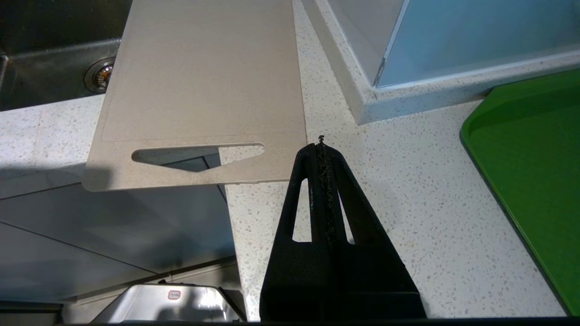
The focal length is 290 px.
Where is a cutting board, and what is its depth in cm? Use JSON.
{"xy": [204, 92], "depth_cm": 38.3}
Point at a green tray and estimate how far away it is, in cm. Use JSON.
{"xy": [520, 129], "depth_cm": 36.6}
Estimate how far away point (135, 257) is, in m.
0.784
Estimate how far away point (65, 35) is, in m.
0.695
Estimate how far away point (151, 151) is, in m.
0.345
